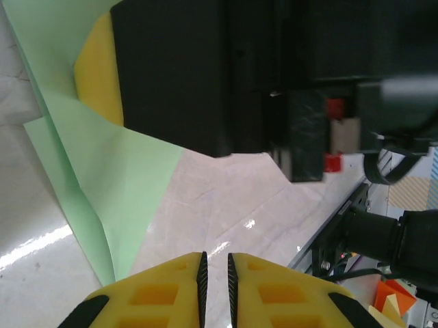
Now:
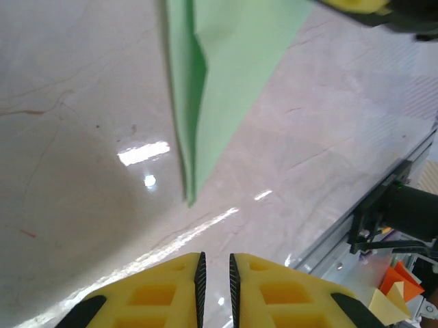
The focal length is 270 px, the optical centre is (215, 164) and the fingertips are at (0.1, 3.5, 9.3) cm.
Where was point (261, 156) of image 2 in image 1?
[178, 240]
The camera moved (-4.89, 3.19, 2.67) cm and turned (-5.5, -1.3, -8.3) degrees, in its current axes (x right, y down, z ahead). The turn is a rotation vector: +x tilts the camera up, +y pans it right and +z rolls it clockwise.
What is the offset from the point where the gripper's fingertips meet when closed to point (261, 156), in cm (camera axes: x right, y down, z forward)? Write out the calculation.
Match in image 1: (178, 240)
Lens distortion: small
With the camera's turn undone = (178, 240) rotated by (5.5, 1.3, 8.3) degrees = (176, 207)
Disparity in x = 176 - 261 = -85 px
Pixels from centre = 176 - 215 = -39 px
Depth = (focal length * move right - pixels from centre * move ahead) / disparity = (270 * (-4.89) - (-39) * 2.67) / (-85) = (-1320.3 - (-104.13)) / (-85) = -1216.17 / (-85) = 14.3 cm
Right of the camera = (x - centre x) * depth / focal length = (261 - 215) * 14.3 / 270 = 2.4 cm
Down from the camera = (y - centre y) * depth / focal length = (156 - 164) * 14.3 / 270 = -0.4 cm
Offset = (right, down, depth) - fingertips = (2.4, -0.4, 14.3) - (0.1, 3.5, 9.3) = (2.3, -3.9, 5.0) cm
Between the fingers? no
